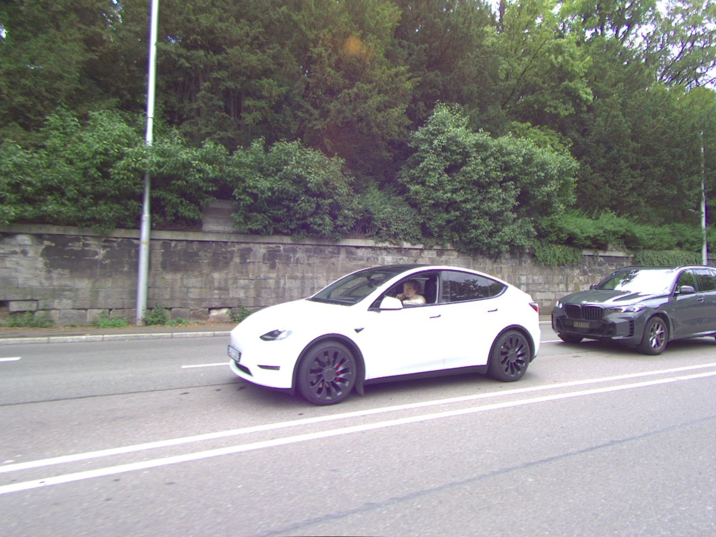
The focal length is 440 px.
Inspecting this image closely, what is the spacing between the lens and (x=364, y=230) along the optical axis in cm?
1366

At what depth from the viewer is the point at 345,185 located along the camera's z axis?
13.4m

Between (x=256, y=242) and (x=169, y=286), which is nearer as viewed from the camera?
(x=169, y=286)

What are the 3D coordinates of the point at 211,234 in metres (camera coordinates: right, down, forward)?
(-3.85, -0.87, 11.40)

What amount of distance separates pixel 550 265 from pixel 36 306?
16.8 m

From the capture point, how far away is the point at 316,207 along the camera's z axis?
12.4m

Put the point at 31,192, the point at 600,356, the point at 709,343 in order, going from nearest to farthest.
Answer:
1. the point at 600,356
2. the point at 31,192
3. the point at 709,343

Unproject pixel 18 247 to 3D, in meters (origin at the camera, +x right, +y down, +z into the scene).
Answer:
(-7.59, -0.46, 9.46)

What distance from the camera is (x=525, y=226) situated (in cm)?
1625

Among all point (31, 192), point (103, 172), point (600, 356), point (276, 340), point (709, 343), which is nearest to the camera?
point (276, 340)

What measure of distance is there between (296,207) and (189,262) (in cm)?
313

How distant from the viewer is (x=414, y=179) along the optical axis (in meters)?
14.9

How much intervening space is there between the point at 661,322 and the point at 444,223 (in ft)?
22.7

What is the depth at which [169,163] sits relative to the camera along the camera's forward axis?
10095 mm

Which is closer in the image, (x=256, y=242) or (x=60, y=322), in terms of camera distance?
(x=60, y=322)

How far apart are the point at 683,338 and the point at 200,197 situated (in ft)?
39.8

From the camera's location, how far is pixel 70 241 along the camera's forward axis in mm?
9945

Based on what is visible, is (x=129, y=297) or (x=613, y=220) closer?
(x=129, y=297)

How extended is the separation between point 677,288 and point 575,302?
6.18 feet

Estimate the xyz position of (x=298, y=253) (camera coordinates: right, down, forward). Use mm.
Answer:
(-1721, -427, 12588)

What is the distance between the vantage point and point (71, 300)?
9837mm

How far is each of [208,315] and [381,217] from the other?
5843 millimetres

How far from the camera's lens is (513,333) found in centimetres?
638
